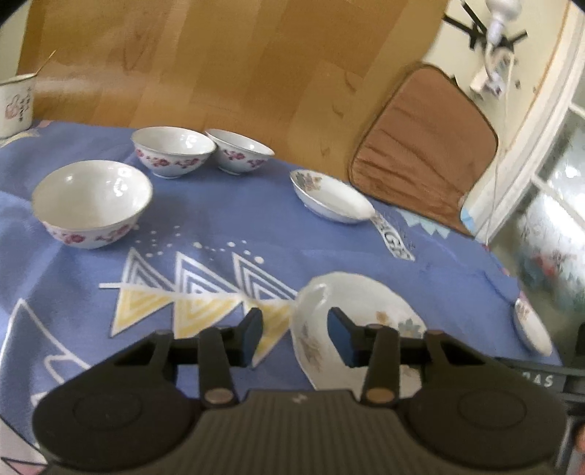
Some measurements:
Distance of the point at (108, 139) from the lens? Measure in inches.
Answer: 11
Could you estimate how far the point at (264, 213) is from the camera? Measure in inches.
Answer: 11
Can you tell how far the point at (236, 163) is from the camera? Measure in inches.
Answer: 12
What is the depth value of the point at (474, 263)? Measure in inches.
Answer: 17
